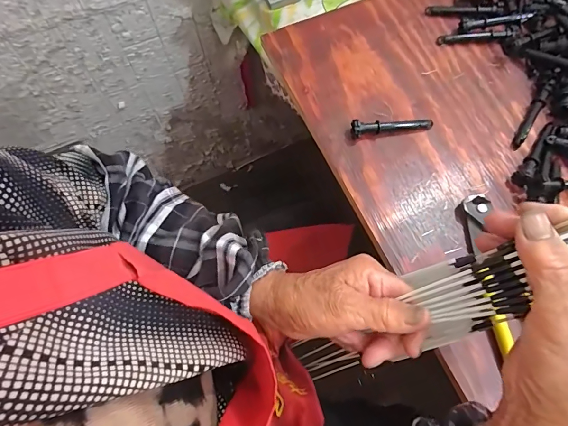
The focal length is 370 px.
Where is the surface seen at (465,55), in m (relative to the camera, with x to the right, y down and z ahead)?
(0.235, -0.204, 0.479)

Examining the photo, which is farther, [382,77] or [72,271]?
[382,77]

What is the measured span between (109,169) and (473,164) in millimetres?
378

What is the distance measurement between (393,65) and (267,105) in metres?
0.58

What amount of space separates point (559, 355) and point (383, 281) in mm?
117

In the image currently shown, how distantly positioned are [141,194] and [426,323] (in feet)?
0.83

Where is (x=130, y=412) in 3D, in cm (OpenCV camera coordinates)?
(-7.8, 10.1, 18.6)

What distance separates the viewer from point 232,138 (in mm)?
1108

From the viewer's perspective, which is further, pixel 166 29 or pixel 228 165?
pixel 228 165

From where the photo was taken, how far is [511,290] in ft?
0.75

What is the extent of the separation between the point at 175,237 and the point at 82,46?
1.774 ft

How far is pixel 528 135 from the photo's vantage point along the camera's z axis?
0.43 metres

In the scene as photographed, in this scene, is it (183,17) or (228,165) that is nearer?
(183,17)

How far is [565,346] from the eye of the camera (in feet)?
0.61

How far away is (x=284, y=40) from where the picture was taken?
0.50 metres

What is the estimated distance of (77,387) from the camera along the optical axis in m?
0.16

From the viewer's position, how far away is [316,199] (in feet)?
4.00

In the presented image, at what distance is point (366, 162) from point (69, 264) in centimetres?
32.4

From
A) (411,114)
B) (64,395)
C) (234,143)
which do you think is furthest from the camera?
(234,143)

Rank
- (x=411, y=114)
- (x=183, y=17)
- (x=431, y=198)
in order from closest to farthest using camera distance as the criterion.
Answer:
(x=431, y=198), (x=411, y=114), (x=183, y=17)

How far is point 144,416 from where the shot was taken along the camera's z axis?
19.2 cm

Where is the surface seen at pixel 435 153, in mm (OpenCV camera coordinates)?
(174, -69, 427)

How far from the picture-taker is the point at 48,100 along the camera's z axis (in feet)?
2.36
